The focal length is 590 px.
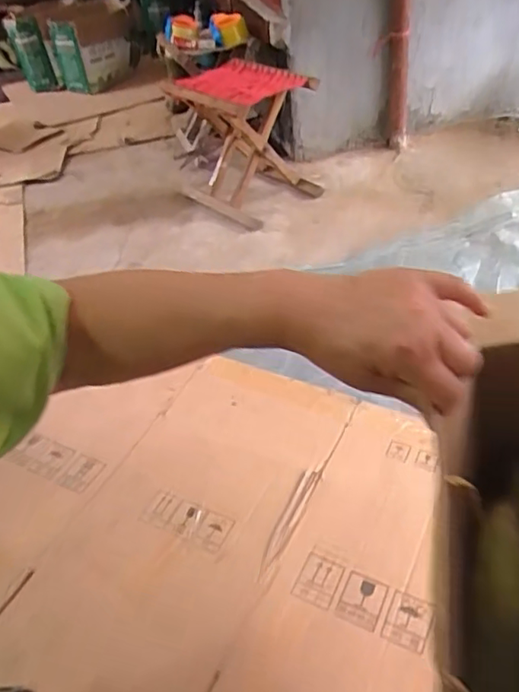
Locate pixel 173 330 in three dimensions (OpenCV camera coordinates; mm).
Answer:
(-55, -10, 381)

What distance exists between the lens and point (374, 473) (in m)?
0.931

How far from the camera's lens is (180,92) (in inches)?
57.43

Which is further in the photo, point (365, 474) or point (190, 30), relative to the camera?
point (190, 30)

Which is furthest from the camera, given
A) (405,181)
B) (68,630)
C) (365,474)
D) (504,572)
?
(405,181)

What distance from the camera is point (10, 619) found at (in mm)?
828

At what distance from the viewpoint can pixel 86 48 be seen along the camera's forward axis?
2.423m

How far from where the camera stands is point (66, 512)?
95.8 cm

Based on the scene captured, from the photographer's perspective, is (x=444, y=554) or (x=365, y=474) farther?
(x=365, y=474)

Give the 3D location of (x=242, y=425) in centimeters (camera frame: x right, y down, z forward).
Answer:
(-2.8, 13.2, 99.8)

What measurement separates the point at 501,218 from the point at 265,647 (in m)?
1.011

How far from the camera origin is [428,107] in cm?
176.2

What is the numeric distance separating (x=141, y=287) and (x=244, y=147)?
1451 mm

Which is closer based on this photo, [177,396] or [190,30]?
[177,396]

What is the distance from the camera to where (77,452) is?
1040 mm

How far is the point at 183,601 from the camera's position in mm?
808

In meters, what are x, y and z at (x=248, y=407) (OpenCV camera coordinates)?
(-0.018, 0.106, 1.026)

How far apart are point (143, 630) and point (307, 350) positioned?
588mm

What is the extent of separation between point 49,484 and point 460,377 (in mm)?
833

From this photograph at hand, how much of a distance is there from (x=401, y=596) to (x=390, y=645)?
64 mm

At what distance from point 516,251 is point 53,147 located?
165.2 cm

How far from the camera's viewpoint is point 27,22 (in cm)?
244.7

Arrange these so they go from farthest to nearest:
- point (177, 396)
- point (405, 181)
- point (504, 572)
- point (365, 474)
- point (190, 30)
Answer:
1. point (190, 30)
2. point (405, 181)
3. point (177, 396)
4. point (365, 474)
5. point (504, 572)
